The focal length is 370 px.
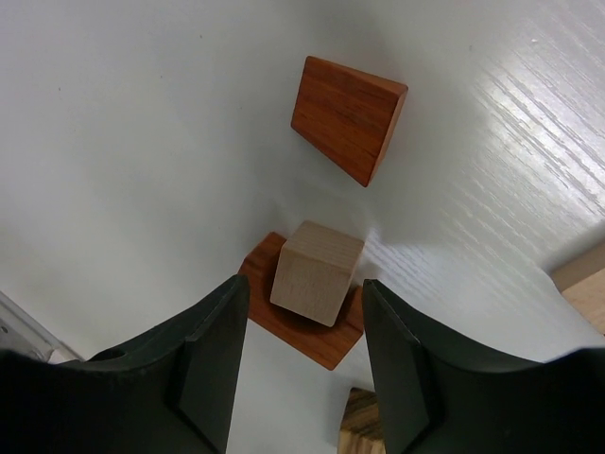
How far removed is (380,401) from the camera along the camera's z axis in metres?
0.109

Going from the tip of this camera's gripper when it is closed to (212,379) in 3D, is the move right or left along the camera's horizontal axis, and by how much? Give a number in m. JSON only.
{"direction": "left", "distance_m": 0.021}

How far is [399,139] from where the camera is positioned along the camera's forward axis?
0.148 metres

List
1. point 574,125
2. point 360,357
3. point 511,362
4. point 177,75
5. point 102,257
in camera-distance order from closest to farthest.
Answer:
point 511,362, point 574,125, point 177,75, point 360,357, point 102,257

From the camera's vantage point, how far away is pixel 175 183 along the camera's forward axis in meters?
0.191

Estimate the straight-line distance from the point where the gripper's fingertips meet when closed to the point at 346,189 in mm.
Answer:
46

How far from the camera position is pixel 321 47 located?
0.143 meters

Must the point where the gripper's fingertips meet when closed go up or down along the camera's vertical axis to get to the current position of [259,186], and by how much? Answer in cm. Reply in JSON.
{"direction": "up", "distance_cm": 4.3}

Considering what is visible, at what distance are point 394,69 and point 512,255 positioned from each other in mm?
88

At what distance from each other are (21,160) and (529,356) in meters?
0.294

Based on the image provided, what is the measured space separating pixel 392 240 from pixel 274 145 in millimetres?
68

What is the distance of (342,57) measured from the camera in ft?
0.467

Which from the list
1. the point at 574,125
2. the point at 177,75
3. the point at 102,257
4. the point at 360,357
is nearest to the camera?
the point at 574,125

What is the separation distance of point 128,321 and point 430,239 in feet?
0.664

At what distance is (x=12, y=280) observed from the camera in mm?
272

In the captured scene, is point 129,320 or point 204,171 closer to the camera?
point 204,171

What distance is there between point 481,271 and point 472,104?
0.069m

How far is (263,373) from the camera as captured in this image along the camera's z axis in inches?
8.90

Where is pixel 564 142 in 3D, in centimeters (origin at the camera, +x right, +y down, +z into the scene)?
(9.1, -3.2, 13.1)

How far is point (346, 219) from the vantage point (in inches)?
6.65

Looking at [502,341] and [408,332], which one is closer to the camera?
[408,332]

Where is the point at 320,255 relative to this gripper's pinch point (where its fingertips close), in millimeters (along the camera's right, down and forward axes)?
(8, -11, 6)

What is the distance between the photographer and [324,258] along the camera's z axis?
153 mm

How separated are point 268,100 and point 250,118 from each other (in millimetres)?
12

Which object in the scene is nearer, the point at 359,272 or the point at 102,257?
the point at 359,272

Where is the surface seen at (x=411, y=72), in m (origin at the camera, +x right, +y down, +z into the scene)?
(0.038, -0.059, 0.137)

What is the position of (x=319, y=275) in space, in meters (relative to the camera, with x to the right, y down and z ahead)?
(0.004, 0.018, 0.151)
